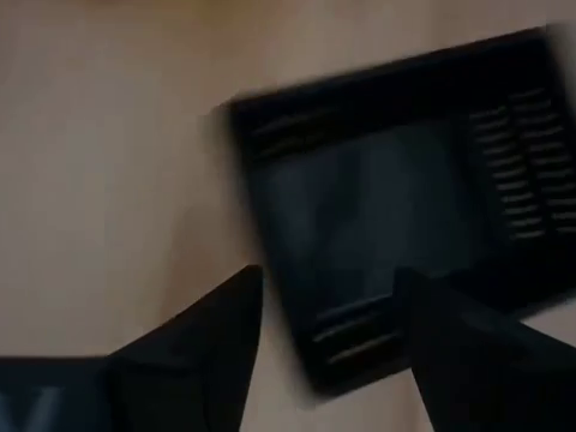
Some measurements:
please estimate depth for the point at column 131, row 177
A: 108 millimetres B: 54 millimetres C: 27 millimetres D: 215 millimetres
Answer:
D: 215 millimetres
please estimate depth for the point at column 126, row 108
A: 124 millimetres B: 221 millimetres
Answer:
B: 221 millimetres
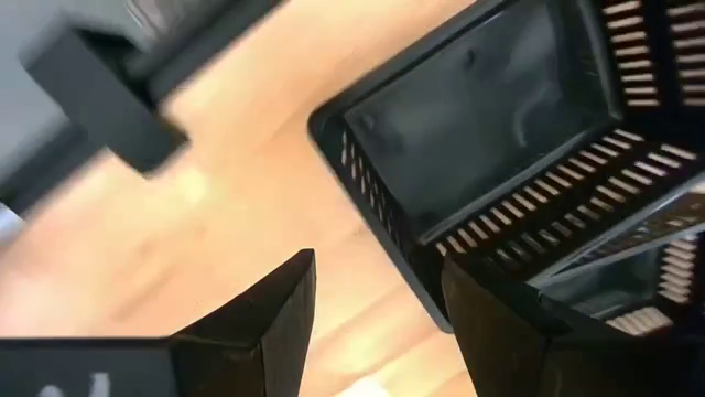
please estimate depth for the point at column 43, row 137
A: 136 millimetres B: 86 millimetres C: 55 millimetres
Answer:
A: 136 millimetres
please estimate depth for the point at column 490, row 347
A: 77 millimetres B: 20 millimetres C: 39 millimetres
Answer:
A: 77 millimetres
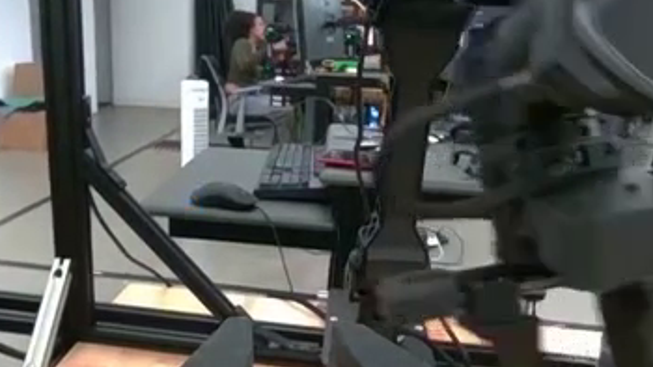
please estimate depth for the point at column 6, row 218
A: 774 millimetres B: 3266 millimetres C: 377 millimetres D: 1590 millimetres
Answer:
B: 3266 millimetres
please estimate depth for the point at column 193, row 92
A: 1683 millimetres B: 6329 millimetres C: 3264 millimetres
Answer:
C: 3264 millimetres
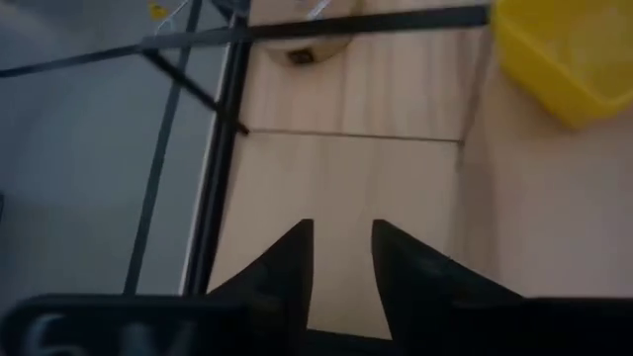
please estimate depth for the point at column 612, row 128
A: 139 millimetres B: 70 millimetres C: 554 millimetres D: 278 millimetres
Answer:
D: 278 millimetres
please estimate depth for the point at column 472, row 48
A: 104 millimetres B: 57 millimetres C: 190 millimetres D: 347 millimetres
Answer:
D: 347 millimetres
